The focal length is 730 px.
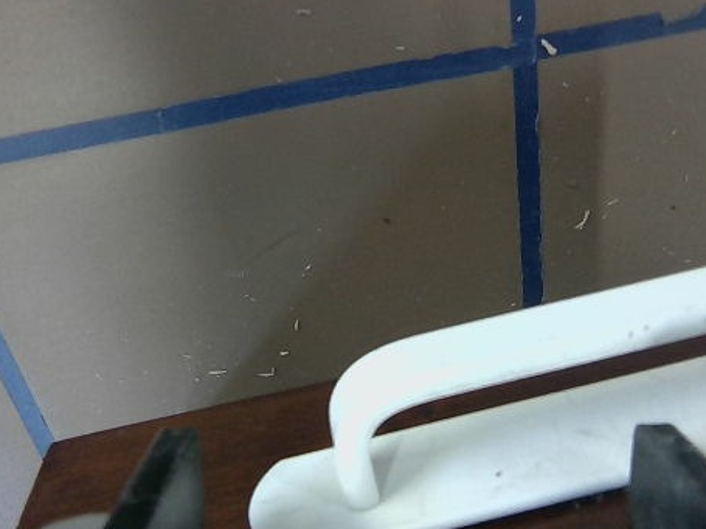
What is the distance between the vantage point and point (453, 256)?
0.319 metres

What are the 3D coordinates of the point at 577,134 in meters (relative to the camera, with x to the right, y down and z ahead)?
(0.092, -0.053, 0.295)

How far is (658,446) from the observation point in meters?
0.130

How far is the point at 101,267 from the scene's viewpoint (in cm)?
30.5

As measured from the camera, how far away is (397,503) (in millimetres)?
200

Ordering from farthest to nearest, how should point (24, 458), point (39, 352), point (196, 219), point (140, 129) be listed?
1. point (24, 458)
2. point (39, 352)
3. point (196, 219)
4. point (140, 129)

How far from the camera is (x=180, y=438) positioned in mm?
137

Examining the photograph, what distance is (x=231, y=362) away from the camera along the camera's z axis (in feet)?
1.102

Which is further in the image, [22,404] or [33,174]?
[22,404]

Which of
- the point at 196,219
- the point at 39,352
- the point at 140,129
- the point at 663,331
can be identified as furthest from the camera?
the point at 39,352

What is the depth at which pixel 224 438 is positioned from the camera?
0.250 meters

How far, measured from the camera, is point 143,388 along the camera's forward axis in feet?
1.110

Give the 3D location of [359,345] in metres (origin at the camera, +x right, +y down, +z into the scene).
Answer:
(0.003, 0.038, 0.339)

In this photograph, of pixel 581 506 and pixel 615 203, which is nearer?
pixel 581 506

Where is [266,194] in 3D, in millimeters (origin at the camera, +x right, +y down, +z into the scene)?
(-35, -28, 295)

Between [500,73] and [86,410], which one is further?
[86,410]

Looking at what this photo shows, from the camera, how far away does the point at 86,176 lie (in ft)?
0.933

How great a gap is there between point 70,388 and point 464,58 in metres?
0.226

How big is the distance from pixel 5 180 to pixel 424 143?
164mm

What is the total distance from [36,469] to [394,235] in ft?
0.691

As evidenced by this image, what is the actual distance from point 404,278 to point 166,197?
10.7 cm

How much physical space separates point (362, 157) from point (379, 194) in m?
0.018

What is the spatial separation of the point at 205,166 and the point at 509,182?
12.5 centimetres
